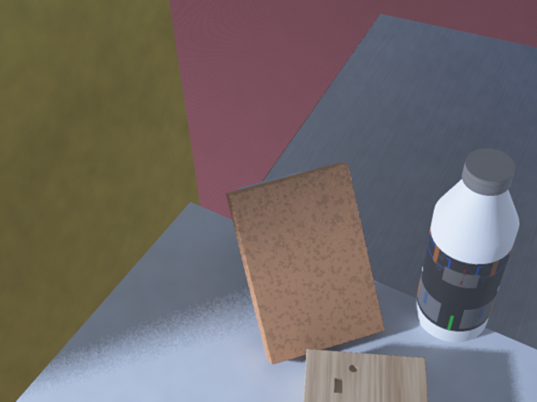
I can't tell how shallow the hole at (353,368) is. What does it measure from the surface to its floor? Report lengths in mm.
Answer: approximately 3 mm
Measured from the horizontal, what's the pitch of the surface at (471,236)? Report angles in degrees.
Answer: approximately 66°
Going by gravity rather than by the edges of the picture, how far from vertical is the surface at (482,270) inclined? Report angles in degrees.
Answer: approximately 0°
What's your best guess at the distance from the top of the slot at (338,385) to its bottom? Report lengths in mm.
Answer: approximately 4 mm
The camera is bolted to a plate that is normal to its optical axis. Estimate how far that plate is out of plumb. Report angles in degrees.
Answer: approximately 47°
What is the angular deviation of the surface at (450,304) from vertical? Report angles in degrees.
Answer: approximately 0°
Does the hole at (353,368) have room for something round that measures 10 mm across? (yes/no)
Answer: no
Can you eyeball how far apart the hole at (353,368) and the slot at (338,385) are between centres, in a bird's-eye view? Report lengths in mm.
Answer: approximately 18 mm
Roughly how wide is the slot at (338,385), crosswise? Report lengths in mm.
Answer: approximately 6 mm
